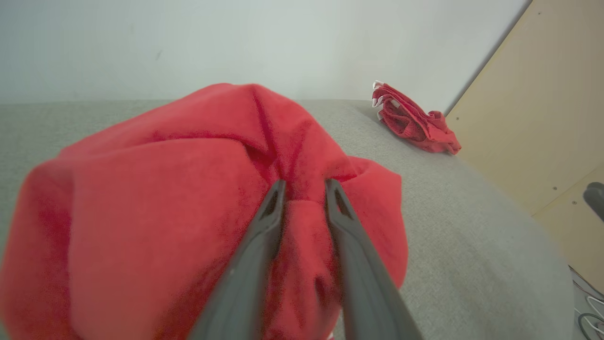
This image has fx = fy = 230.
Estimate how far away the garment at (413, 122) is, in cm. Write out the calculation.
Physical span ≈ 5.5 cm
Edge pixels: (405, 138), (421, 108)
Span in pixels = √((421 - 405)² + (138 - 108)²) = 34 px
Distance = focal length × physical span / span in pixels = 230 × 5.5 / 34 = 37.2 cm
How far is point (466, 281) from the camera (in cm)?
22.5
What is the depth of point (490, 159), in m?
0.886
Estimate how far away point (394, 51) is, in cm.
67.2
